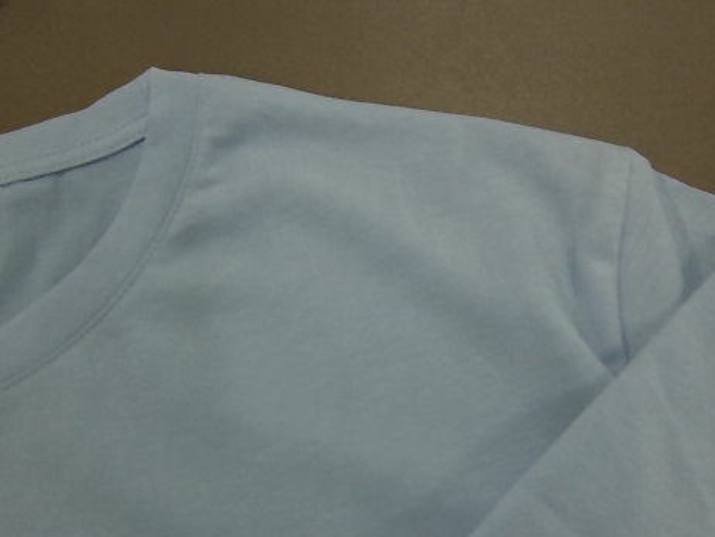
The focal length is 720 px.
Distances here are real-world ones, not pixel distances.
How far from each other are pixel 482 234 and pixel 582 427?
0.221ft

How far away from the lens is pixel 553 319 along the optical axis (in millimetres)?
216

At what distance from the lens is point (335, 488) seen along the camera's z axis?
0.646ft

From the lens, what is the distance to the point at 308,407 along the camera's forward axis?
206 mm

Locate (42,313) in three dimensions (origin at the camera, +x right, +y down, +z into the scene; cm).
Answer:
(-9.8, 1.4, 22.1)

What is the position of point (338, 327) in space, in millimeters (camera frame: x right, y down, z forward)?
(-6, 18, 217)

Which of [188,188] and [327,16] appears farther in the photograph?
[327,16]

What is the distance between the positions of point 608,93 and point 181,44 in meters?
0.154

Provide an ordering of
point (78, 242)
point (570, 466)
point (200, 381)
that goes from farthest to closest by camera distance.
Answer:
point (78, 242) > point (200, 381) > point (570, 466)

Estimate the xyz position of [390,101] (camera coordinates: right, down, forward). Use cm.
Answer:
(1.2, -5.9, 25.2)

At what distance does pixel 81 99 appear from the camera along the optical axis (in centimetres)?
25.6

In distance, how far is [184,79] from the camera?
257 mm

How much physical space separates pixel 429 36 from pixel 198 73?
85 millimetres

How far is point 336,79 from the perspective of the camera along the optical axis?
0.841ft

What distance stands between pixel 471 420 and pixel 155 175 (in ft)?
0.429

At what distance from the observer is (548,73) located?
254 millimetres

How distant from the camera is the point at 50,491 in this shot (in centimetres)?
19.9

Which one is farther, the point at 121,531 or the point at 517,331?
the point at 517,331

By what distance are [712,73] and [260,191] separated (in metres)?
0.162

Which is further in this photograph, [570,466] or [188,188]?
[188,188]

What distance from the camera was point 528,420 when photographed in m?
0.203

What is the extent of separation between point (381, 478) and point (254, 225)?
0.294ft

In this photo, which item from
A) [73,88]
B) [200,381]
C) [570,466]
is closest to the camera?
[570,466]
